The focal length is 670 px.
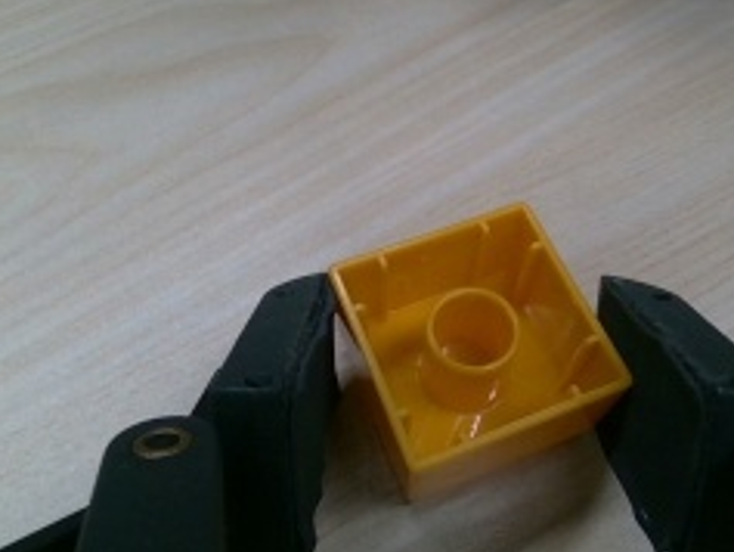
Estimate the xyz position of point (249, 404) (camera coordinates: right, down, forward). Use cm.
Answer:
(-1.2, 1.4, 7.1)

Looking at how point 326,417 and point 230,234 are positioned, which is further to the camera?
point 230,234

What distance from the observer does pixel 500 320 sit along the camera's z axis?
0.091 metres

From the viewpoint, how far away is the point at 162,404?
11.2cm

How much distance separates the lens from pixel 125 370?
11.5 centimetres

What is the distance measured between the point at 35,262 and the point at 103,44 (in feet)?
0.186

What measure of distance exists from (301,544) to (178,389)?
47 millimetres

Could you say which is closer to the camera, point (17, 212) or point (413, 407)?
point (413, 407)

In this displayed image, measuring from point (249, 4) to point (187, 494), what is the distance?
0.425ft

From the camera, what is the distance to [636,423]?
0.080m

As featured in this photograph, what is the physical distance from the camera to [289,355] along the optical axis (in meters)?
0.077

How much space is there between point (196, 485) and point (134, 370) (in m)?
0.058

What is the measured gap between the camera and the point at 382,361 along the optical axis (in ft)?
0.317

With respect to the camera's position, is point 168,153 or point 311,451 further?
point 168,153

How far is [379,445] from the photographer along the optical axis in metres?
0.093

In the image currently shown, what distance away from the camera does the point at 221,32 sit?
15.6 centimetres

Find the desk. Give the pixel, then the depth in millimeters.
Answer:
(32, 144), 141 millimeters

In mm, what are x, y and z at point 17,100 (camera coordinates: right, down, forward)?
(-74, -37, 147)
